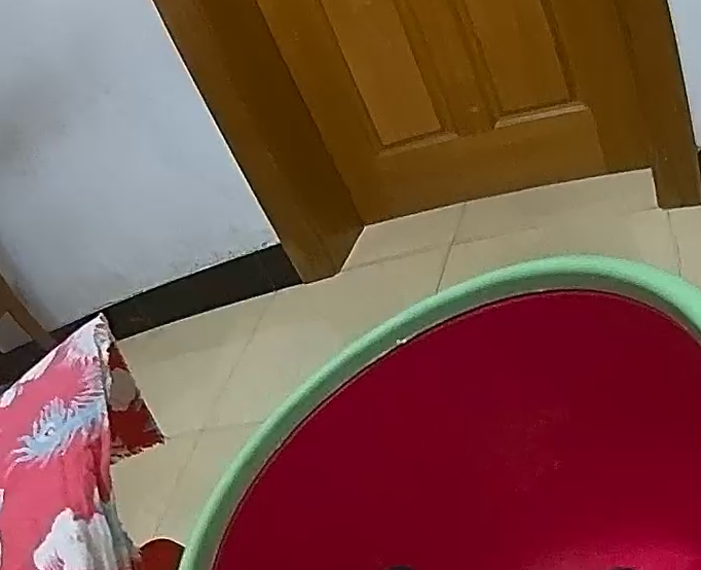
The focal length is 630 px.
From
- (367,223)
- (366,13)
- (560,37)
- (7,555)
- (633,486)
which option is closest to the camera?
(7,555)

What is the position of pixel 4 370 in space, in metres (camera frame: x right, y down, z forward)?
(-1.356, 0.240, 2.174)

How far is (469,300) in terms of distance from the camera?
28.7cm

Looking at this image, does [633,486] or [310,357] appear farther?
[310,357]

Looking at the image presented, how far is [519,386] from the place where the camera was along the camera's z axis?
0.987 feet

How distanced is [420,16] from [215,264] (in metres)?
0.824

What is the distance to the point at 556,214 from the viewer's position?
4.524 ft

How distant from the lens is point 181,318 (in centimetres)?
187.4

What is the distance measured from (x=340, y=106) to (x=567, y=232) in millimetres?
652

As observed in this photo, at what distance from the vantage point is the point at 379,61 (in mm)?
1465

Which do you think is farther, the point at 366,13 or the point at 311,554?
the point at 366,13

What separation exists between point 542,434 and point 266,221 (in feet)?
4.398

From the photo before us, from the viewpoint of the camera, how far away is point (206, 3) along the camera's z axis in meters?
1.316

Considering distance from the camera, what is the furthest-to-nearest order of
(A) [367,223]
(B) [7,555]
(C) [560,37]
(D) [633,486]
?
1. (A) [367,223]
2. (C) [560,37]
3. (D) [633,486]
4. (B) [7,555]

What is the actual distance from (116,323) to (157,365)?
13.84 inches

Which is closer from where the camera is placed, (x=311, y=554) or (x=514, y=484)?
(x=311, y=554)

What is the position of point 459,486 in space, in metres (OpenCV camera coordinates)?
(0.060, 0.112, 0.336)

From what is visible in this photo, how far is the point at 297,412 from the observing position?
0.304 meters

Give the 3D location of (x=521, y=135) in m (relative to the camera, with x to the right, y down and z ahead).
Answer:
(0.389, -0.369, 1.457)

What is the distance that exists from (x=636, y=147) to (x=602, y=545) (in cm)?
123.9

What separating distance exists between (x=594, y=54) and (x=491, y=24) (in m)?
0.237

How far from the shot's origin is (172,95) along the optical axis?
1443 millimetres

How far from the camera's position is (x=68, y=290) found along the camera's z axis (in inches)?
76.31
